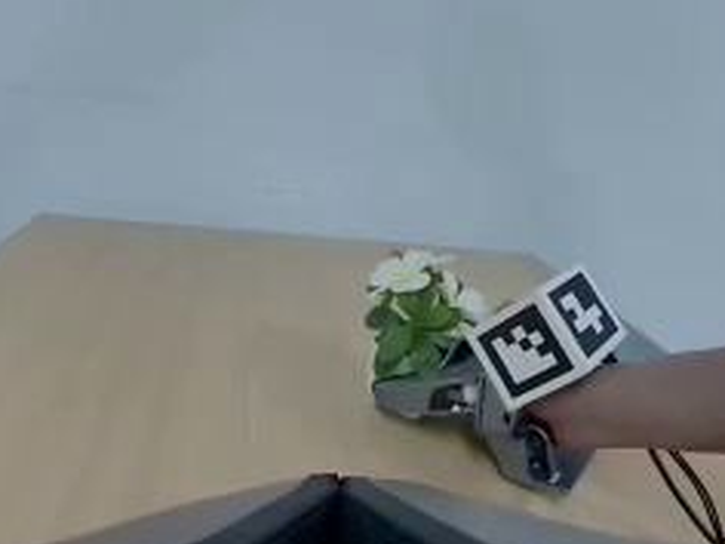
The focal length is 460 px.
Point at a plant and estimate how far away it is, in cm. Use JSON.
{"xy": [425, 311], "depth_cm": 36.9}
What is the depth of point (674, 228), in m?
1.089
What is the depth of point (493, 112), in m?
0.890
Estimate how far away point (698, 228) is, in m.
1.106
